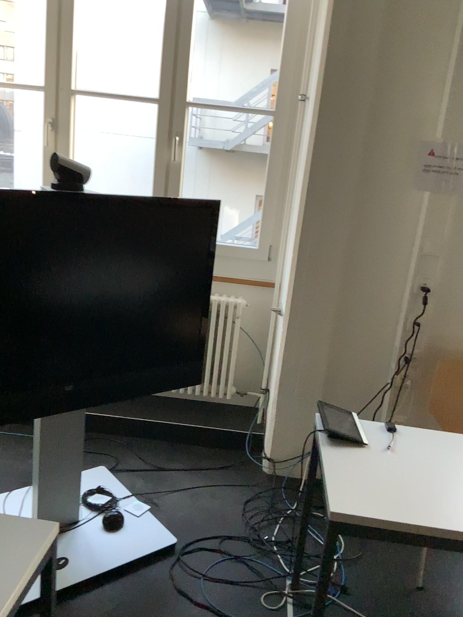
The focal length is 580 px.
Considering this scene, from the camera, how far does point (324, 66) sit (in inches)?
101

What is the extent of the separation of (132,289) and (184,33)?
5.06 ft

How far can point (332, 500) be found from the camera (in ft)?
5.19

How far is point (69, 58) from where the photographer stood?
3.09m

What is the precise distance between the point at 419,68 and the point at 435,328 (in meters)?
1.17

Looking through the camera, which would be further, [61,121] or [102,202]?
[61,121]

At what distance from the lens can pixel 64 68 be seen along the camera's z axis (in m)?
3.08

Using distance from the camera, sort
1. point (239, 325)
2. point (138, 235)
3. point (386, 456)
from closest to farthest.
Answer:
point (386, 456), point (138, 235), point (239, 325)

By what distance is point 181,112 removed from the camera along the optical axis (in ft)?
10.2

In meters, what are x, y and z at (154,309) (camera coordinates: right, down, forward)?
(-0.32, 0.00, 2.38)

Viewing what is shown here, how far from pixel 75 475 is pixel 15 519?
1060 mm

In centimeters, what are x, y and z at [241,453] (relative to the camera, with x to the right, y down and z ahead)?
(6, 80, 318)

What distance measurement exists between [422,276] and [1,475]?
217 centimetres

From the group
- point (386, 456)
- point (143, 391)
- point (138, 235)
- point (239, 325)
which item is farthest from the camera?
point (239, 325)

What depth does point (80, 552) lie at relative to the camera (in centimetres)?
224

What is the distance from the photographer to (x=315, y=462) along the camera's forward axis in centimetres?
217

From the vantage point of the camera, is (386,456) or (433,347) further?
(433,347)

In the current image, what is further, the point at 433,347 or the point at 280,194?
the point at 280,194

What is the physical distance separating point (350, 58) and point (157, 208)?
1083 millimetres

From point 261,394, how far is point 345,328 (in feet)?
2.78

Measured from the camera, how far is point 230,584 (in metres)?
2.22

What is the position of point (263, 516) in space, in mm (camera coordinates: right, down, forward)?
(148, 957, 2667)

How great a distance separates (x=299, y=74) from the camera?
2.91 meters
